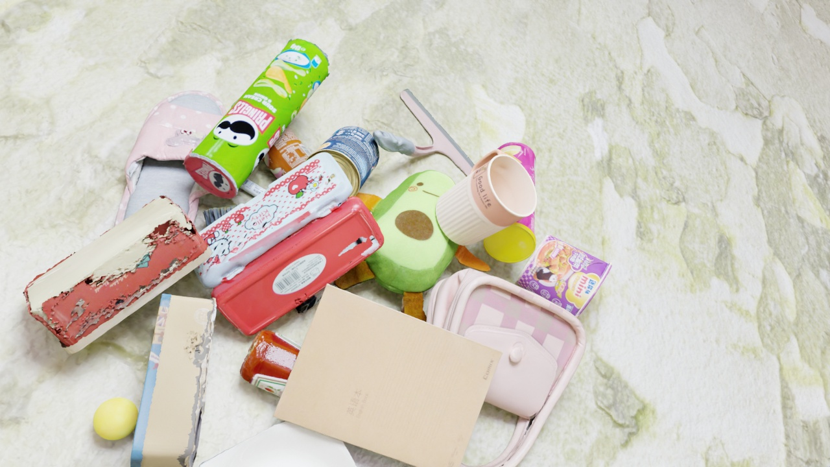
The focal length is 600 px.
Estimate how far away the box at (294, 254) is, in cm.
68.9
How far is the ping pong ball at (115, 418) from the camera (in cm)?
58.3
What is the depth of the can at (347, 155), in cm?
77.5
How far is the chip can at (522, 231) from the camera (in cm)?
88.5
